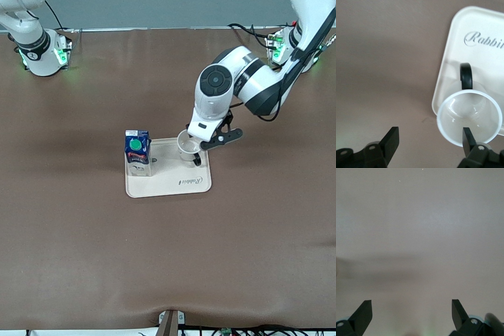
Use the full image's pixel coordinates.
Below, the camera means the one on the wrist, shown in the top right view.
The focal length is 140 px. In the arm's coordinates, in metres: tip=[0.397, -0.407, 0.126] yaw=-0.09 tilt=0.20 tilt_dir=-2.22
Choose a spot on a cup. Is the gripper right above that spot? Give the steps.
Cup: at (469, 117)
Spot straight below the gripper: (440, 100)
Error right in the picture ≈ 0.061 m
Error up in the picture ≈ -0.035 m
Picture right, in the arm's axes = (cos(yaw), sin(yaw)) = (cos(-0.09), sin(-0.09)) = (0.996, -0.090)
Picture up, in the arm's axes = (-sin(yaw), cos(yaw)) = (0.090, 0.996)
Move = error right × picture right + error up × picture up = 0.061 × (0.996, -0.090) + (-0.035) × (0.090, 0.996) = (0.058, -0.040) m
New position = tip + move = (0.397, -0.407) + (0.058, -0.040) = (0.455, -0.447) m
Length of the move = √(0.058² + (-0.040)²) = 0.070 m
Lined up (within 0.02 m)? 0.070 ≥ 0.02, so no
